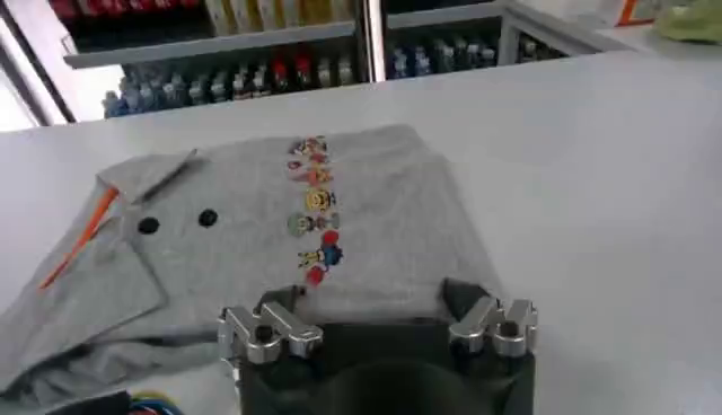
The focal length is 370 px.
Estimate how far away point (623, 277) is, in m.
0.23
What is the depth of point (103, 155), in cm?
39.5
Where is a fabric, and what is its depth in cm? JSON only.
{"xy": [246, 218], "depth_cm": 26.0}
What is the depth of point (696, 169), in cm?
31.1
